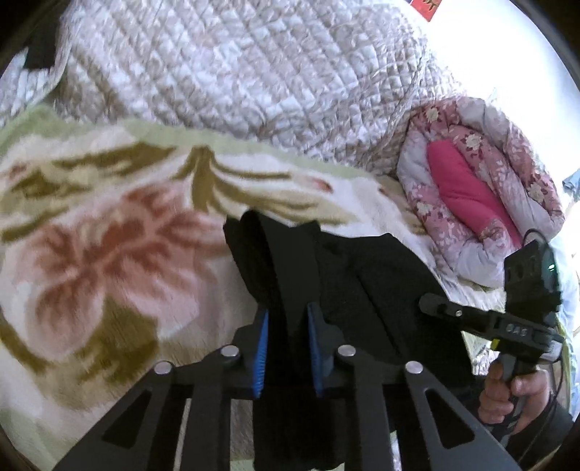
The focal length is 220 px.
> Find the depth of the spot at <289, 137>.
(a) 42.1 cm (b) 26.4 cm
(a)
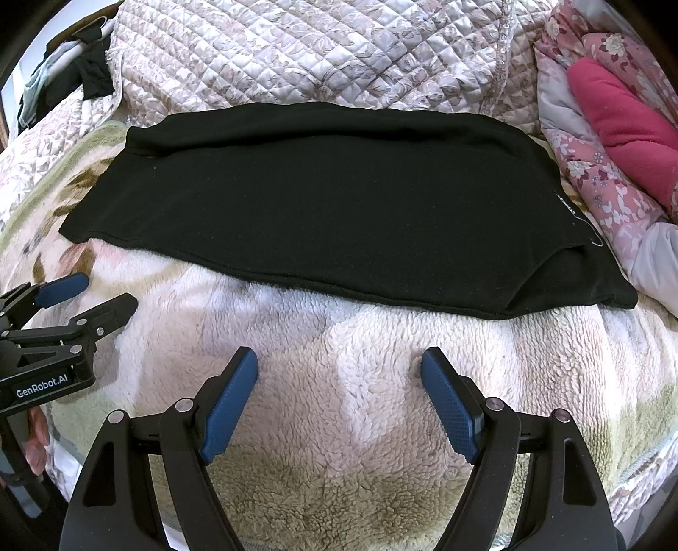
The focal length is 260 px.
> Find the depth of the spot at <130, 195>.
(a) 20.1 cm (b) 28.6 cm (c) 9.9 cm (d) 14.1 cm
(a)
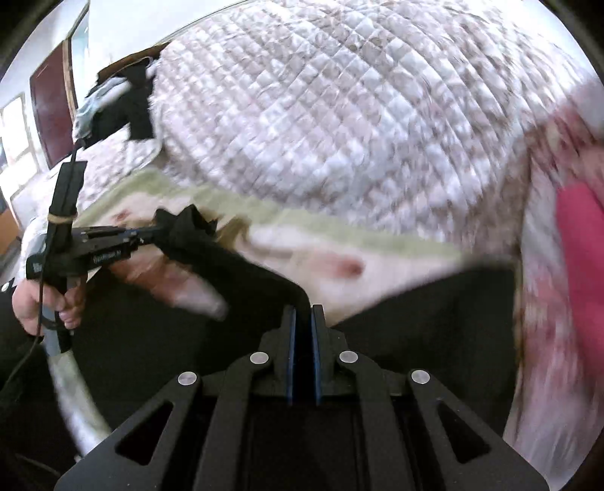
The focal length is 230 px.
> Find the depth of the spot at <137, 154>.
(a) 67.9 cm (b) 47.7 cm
(b)
